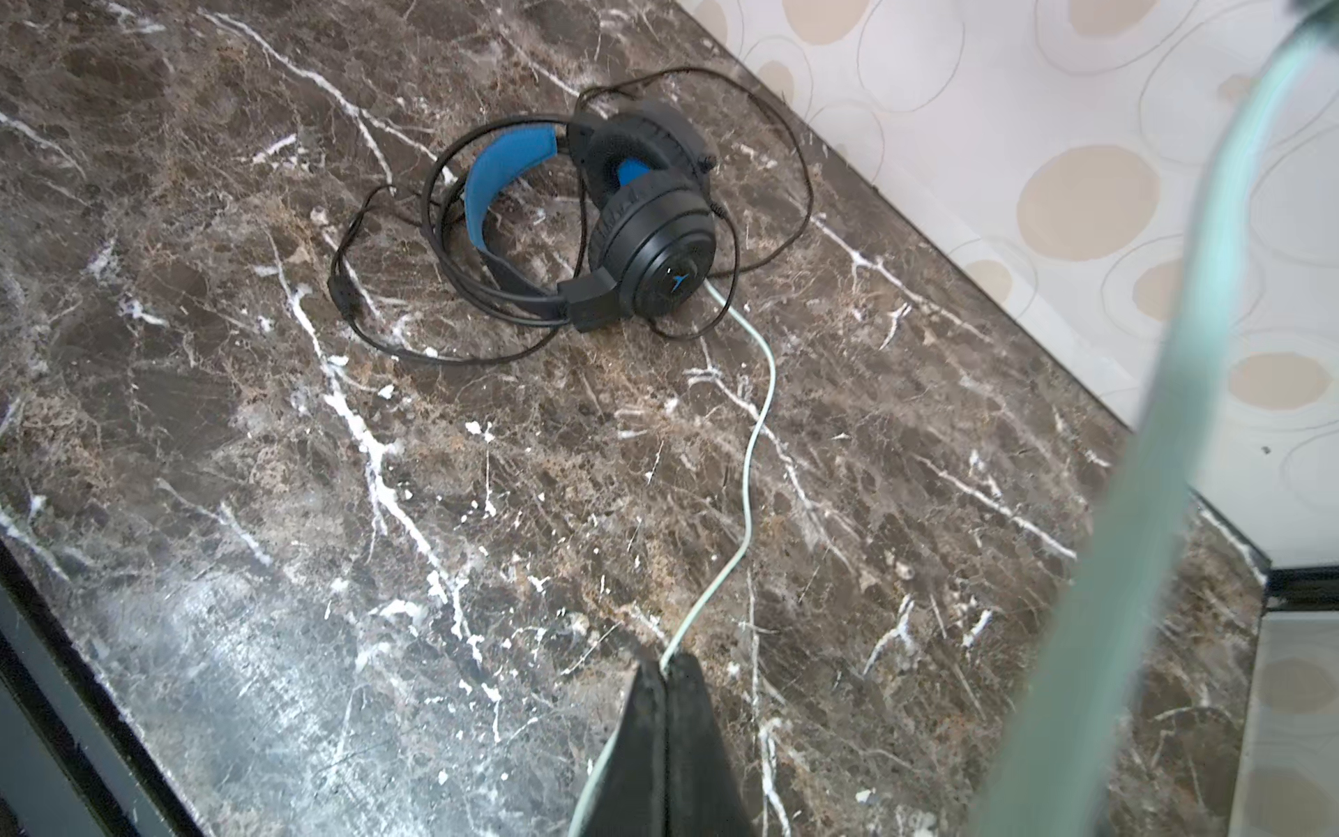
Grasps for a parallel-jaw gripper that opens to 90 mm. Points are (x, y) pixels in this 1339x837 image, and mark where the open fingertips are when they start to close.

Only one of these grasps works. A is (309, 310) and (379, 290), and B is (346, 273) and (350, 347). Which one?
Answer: A

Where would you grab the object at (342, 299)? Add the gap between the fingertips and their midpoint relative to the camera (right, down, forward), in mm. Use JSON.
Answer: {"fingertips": [[325, 320], [375, 302]], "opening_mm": 33, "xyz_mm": [-229, -69, 338]}

